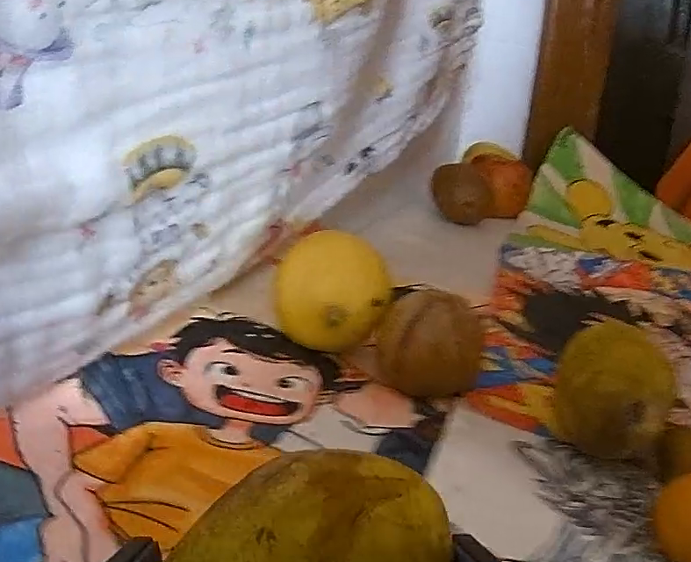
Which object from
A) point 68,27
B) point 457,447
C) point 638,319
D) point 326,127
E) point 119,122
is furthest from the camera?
point 638,319

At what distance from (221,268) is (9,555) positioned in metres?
0.149

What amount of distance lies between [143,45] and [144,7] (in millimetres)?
12

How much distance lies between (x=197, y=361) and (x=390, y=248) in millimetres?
213

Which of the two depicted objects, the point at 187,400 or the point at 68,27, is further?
the point at 187,400

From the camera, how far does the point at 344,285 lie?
272 mm

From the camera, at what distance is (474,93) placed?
67.6cm

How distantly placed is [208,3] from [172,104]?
0.038m

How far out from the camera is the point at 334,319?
26.9 cm

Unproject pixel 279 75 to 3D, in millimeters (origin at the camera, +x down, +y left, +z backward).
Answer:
(-83, 25, -251)

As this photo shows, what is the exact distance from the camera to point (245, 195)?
258 millimetres

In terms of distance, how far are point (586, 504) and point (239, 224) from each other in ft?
0.563

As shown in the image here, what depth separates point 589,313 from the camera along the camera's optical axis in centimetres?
39.4

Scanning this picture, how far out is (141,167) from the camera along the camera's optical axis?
19.3 centimetres

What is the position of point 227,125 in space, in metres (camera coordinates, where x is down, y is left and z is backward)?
(-0.058, 0.042, -0.231)

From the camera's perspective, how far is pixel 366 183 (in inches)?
18.42

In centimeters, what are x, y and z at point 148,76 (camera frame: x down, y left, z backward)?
(-6.4, 5.8, -18.7)

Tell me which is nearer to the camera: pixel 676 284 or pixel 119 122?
pixel 119 122

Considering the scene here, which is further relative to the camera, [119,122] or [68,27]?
[119,122]

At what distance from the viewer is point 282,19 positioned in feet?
0.790

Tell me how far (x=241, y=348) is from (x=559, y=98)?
503 mm

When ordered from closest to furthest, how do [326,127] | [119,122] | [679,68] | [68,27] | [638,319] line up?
[68,27], [119,122], [326,127], [638,319], [679,68]

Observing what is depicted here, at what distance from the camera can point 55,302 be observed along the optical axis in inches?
6.86
